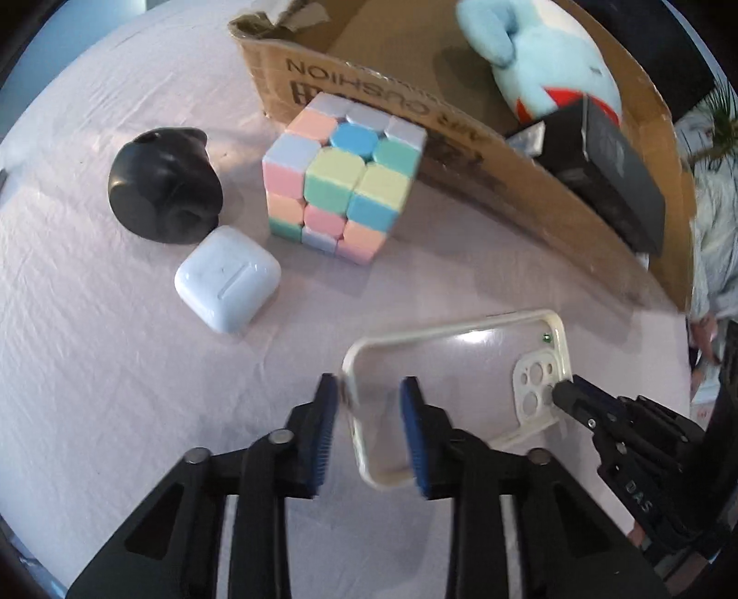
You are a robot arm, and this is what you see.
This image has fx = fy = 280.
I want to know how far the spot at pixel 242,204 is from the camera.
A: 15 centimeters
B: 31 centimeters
A
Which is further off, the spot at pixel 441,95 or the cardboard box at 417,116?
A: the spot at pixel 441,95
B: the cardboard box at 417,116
A
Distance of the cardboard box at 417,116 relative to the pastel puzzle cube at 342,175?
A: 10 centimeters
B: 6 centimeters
B
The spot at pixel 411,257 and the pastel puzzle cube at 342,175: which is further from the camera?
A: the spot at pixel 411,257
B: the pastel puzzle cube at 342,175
A
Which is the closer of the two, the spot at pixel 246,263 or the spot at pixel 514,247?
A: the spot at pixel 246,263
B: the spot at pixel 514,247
A
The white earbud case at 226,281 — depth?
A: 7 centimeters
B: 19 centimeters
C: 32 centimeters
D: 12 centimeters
D
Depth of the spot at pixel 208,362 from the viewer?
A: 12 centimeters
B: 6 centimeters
A
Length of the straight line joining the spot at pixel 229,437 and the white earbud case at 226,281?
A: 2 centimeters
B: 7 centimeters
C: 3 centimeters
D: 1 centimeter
B
